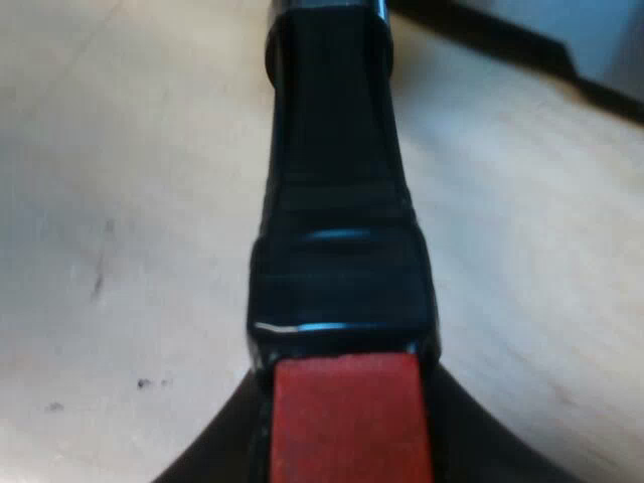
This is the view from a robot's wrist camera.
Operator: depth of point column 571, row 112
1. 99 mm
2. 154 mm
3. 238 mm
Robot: 3. 238 mm
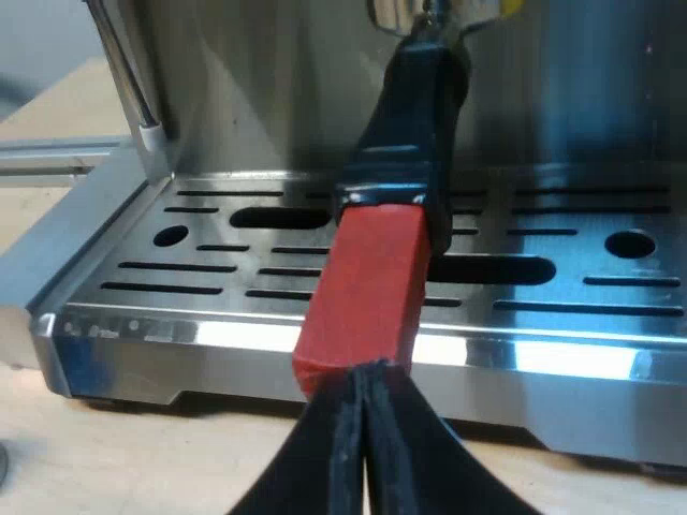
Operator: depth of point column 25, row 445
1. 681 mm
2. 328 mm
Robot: 2. 328 mm
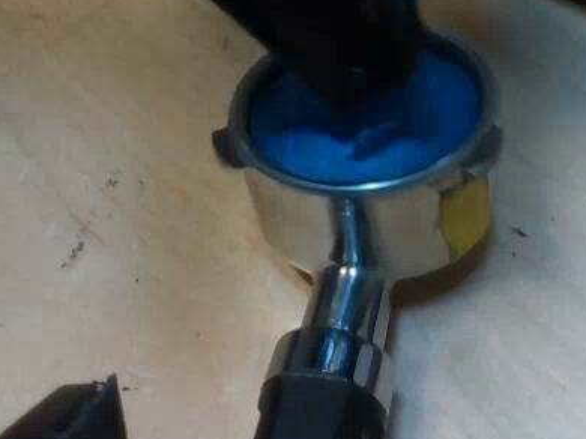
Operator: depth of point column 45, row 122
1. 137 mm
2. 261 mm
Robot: 2. 261 mm
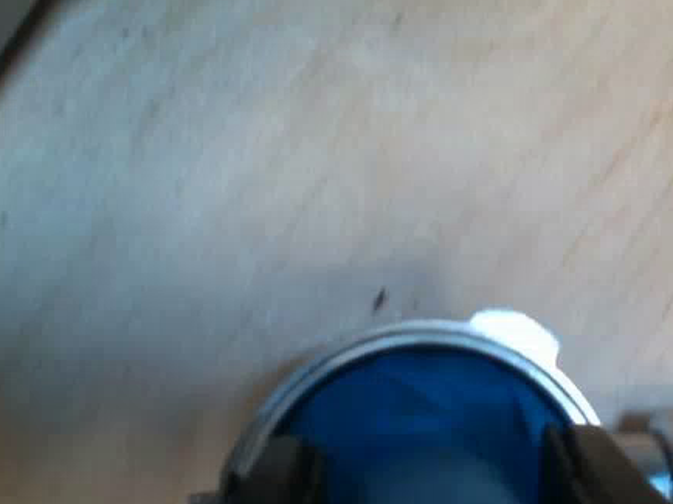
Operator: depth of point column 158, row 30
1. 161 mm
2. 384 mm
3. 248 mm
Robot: 1. 161 mm
